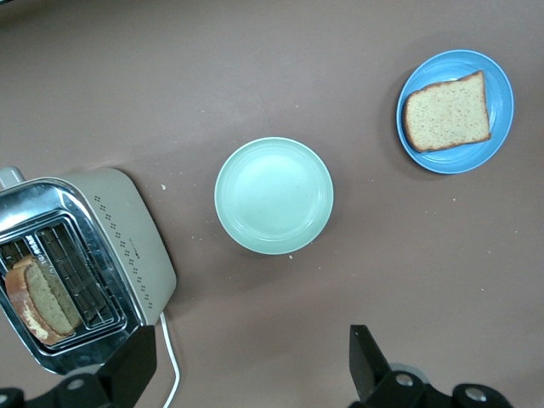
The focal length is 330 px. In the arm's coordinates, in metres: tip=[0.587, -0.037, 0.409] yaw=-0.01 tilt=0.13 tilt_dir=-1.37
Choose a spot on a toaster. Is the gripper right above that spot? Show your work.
Toaster: at (82, 264)
Spot straight below the gripper: (261, 192)
Error right in the picture: about -0.238 m
Error up in the picture: about -0.064 m
Picture right, in the arm's axes = (cos(yaw), sin(yaw)) = (cos(-0.01), sin(-0.01)) = (1.000, -0.010)
Picture up, in the arm's axes = (-sin(yaw), cos(yaw)) = (0.010, 1.000)
Move = error right * picture right + error up * picture up = -0.238 * (1.000, -0.010) + (-0.064) * (0.010, 1.000) = (-0.239, -0.062) m
Goal = tip + move = (0.587, -0.037) + (-0.239, -0.062) = (0.348, -0.099) m
Length of the move = sqrt((-0.239)^2 + (-0.062)^2) = 0.247 m
Lined up (within 0.02 m)? 0.247 >= 0.02, so no
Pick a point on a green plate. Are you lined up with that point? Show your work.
Green plate: at (274, 196)
Spot straight below the gripper: (261, 192)
Error right in the picture: about 0.020 m
Error up in the picture: about -0.008 m
Picture right, in the arm's axes = (cos(yaw), sin(yaw)) = (cos(-0.01), sin(-0.01)) = (1.000, -0.010)
Picture up, in the arm's axes = (-sin(yaw), cos(yaw)) = (0.010, 1.000)
Move = error right * picture right + error up * picture up = 0.020 * (1.000, -0.010) + (-0.008) * (0.010, 1.000) = (0.020, -0.008) m
Goal = tip + move = (0.587, -0.037) + (0.020, -0.008) = (0.607, -0.045) m
Length of the move = sqrt(0.020^2 + (-0.008)^2) = 0.022 m
Lined up (within 0.02 m)? 0.022 >= 0.02, so no
